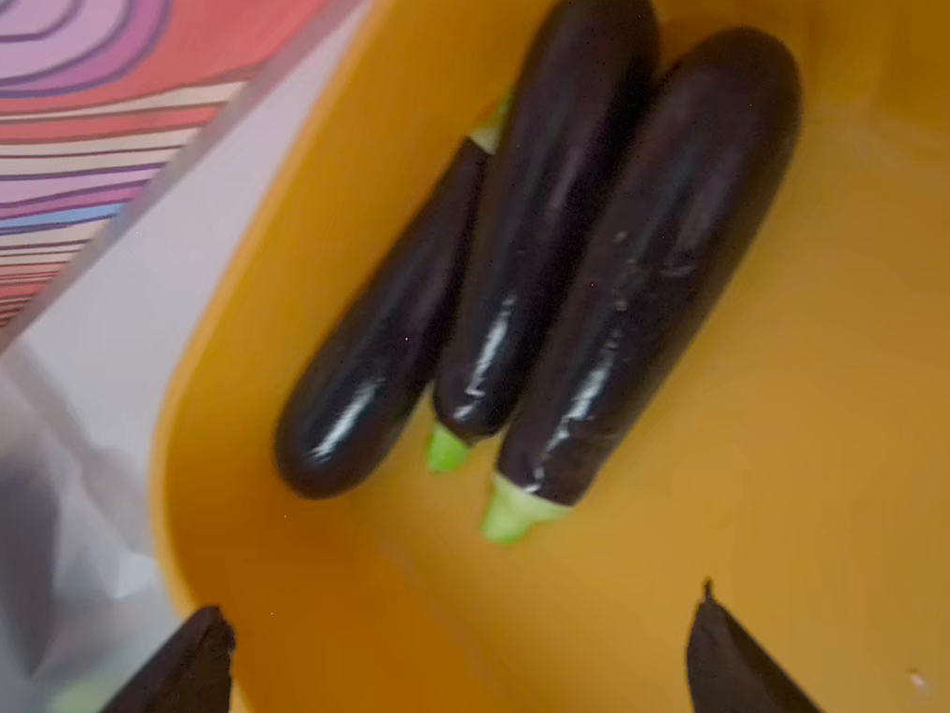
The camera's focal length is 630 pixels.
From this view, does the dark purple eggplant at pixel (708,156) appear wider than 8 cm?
No
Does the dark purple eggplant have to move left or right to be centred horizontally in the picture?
Left
